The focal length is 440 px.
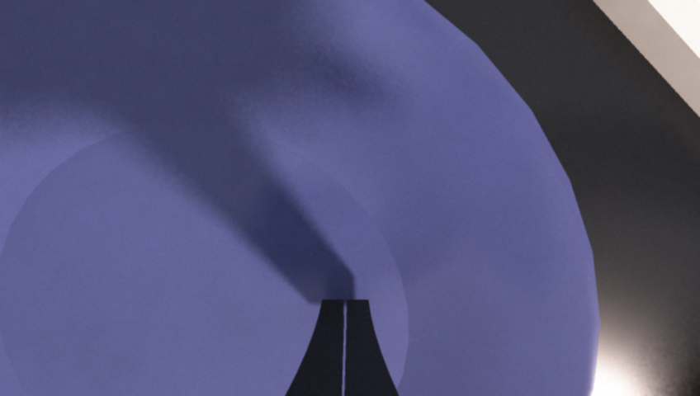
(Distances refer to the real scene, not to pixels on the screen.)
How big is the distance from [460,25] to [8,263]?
158 millimetres

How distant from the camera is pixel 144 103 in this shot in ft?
0.42

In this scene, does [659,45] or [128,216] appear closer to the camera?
[659,45]

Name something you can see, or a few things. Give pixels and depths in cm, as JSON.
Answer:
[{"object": "plate", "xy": [276, 202], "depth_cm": 13.5}]

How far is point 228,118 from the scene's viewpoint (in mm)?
129

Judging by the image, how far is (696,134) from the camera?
13.1 centimetres

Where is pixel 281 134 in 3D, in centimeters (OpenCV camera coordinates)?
(-2.0, -1.9, 12.9)

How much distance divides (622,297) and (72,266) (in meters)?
0.18

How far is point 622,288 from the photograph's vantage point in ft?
0.47

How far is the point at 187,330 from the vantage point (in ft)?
0.48

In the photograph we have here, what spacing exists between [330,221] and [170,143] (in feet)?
0.17

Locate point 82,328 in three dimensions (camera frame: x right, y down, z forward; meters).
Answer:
(-0.088, 0.043, 0.147)

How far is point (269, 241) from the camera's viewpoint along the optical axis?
13.8 cm

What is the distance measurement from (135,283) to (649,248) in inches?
6.42

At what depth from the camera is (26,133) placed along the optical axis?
0.422ft

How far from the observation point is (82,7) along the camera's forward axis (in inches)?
4.42

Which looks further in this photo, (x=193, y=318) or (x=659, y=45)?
(x=193, y=318)
